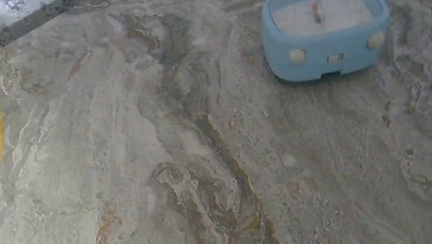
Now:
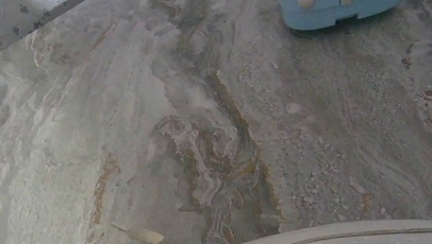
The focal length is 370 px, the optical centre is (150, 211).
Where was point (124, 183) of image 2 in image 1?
[128, 237]
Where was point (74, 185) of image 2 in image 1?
[71, 237]
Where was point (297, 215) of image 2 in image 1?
out of view
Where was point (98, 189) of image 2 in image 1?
[100, 243]
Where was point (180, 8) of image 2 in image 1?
[159, 41]
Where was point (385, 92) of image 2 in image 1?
[371, 148]
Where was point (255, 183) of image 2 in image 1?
[262, 238]
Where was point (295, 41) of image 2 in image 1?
[281, 88]
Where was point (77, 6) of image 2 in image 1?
[43, 26]
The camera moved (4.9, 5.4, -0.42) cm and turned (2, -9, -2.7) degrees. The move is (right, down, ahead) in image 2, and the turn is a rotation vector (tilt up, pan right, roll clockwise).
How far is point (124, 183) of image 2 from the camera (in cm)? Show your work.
Match in image 1: (128, 237)
Lens distortion: small
Without the rotation = (128, 237) rotated by (-2, 9, 2.7) degrees = (185, 250)
Shift in y = 250 - 183 = 67 px
Pixels from centre = 250 - 211 = 39 px
Depth = (focal length * move down - pixels from centre * move ahead) / shift = (370 * 5.4 - 39 * (-0.42)) / 67 = (1998 - (-16.38)) / 67 = 2014.38 / 67 = 30.1 cm
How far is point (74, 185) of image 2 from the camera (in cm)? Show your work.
Match in image 1: (71, 237)
Lens distortion: small
Without the rotation = (71, 237) rotated by (-2, 9, 2.7) degrees = (129, 247)
Shift in y = 247 - 185 = 62 px
Pixels from centre = 247 - 211 = 36 px
Depth = (focal length * move down - pixels from centre * move ahead) / shift = (370 * 5.4 - 36 * (-0.42)) / 62 = (1998 - (-15.12)) / 62 = 2013.12 / 62 = 32.5 cm
